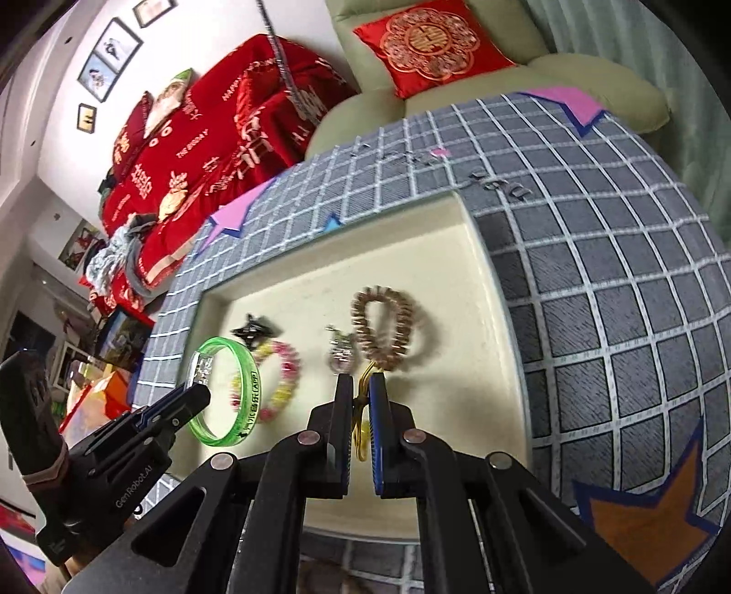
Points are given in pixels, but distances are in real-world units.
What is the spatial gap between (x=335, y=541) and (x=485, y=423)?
0.392 ft

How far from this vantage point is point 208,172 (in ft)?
4.44

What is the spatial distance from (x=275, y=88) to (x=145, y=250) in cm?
118.5

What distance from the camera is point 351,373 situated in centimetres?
18.6

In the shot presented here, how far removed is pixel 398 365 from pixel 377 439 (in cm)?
10.1

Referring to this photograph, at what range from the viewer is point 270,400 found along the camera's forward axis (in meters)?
0.20

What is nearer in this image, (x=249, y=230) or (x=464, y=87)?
(x=249, y=230)

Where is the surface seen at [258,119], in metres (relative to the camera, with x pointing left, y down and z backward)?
(0.299, -0.584, -0.665)

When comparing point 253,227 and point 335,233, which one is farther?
point 253,227

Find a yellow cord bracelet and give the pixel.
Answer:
(363, 439)

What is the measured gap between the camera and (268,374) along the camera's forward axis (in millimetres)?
223

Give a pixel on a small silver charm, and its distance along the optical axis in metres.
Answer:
[341,352], 0.193 metres

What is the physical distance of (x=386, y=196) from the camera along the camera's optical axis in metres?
0.27

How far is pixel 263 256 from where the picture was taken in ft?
1.06

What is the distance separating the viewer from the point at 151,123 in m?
1.09

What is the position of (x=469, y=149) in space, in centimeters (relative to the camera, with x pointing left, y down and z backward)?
(-11.9, -17.3, -24.6)

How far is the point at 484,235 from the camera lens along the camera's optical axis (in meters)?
0.19

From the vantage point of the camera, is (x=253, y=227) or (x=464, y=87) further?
(x=464, y=87)

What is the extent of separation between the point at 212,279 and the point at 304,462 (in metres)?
0.38
